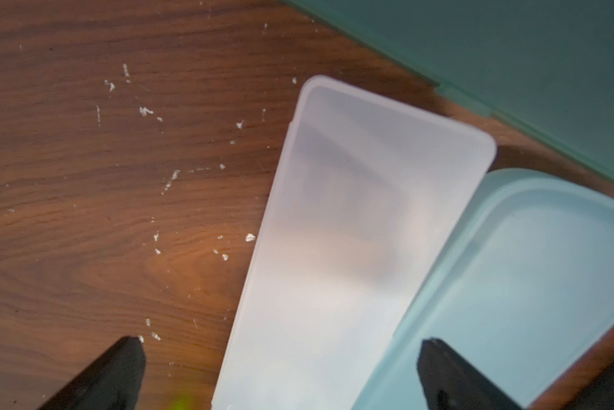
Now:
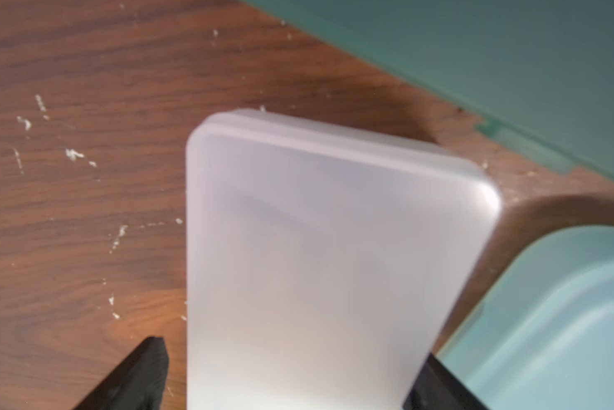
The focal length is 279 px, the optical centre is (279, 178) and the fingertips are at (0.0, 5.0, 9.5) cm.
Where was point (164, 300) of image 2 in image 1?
[201, 236]
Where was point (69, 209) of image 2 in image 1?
[133, 157]
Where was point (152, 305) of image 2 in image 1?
[190, 241]
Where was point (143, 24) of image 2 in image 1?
[214, 16]
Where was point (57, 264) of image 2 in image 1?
[114, 205]
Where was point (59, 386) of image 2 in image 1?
[93, 324]
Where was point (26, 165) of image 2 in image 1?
[104, 120]
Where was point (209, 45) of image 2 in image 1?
[260, 33]
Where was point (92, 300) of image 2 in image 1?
[139, 237]
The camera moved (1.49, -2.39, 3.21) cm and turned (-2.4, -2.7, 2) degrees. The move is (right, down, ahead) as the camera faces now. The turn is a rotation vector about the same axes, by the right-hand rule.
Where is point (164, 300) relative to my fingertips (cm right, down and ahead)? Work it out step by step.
In image 1: (201, 236)
Lens distortion: small
Without the rotation = (201, 236) rotated by (2.4, 2.7, -2) degrees = (217, 226)
Parallax in y = 226 - 300 = -74 px
Pixels from centre = 226 - 178 = 48 px
Depth = (focal length * move down - pixels from centre * move ahead) / parallax = (279 * (-2.39) - 48 * 3.21) / (-74) = (-666.81 - 154.08) / (-74) = -820.89 / (-74) = 11.1 cm
Right of the camera ≈ -4.6 cm
Down from the camera ≈ 4.5 cm
Offset = (right, down, depth) - fingertips = (-4.6, 4.5, 11.1) - (0.0, 5.0, 9.5) = (-4.6, -0.5, 1.6) cm
Would closing now pinch that exact spot? no
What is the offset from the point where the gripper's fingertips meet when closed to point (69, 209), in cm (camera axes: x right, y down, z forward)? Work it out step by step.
In image 1: (133, 157)
Lens distortion: small
Without the rotation = (133, 157) rotated by (2.4, 2.7, -2) degrees = (148, 151)
Parallax in x = 148 - 69 = 79 px
Pixels from centre = 148 - 279 = -131 px
Depth = (focal length * move right - pixels from centre * move ahead) / parallax = (279 * 1.49 - (-131) * 3.21) / 79 = (415.71 - (-420.51)) / 79 = 836.22 / 79 = 10.6 cm
Right of the camera = (x - centre x) * depth / focal length = (69 - 279) * 10.6 / 279 = -8.0 cm
Down from the camera = (y - centre y) * depth / focal length = (209 - 178) * 10.6 / 279 = 1.2 cm
Offset = (right, down, depth) - fingertips = (-8.0, 1.2, 10.6) - (0.0, 5.0, 9.5) = (-8.0, -3.8, 1.1) cm
Would closing now pinch that exact spot? no
